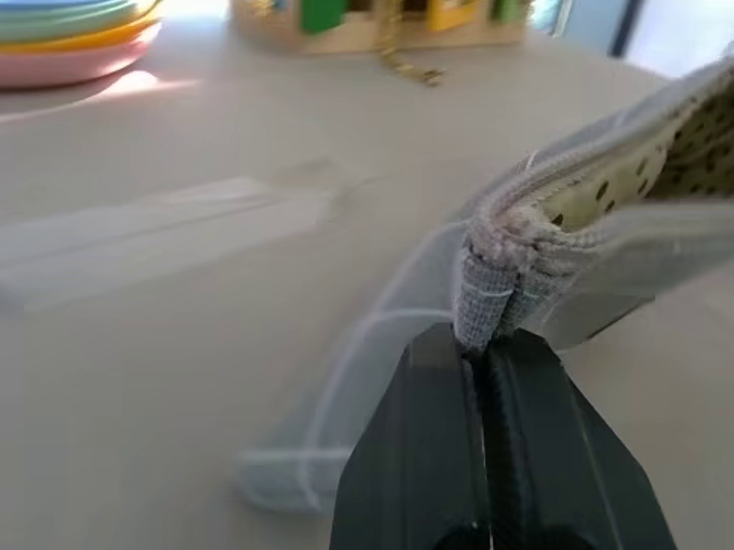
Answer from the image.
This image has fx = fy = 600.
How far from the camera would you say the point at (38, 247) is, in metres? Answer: 0.235 m.
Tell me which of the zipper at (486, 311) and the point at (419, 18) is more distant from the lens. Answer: The point at (419, 18).
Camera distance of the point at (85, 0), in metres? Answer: 0.343 m.
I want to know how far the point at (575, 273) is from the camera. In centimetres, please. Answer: 7.8 cm.
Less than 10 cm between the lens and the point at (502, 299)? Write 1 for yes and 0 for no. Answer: 1
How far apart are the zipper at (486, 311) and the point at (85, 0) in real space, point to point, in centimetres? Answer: 35.0 cm.
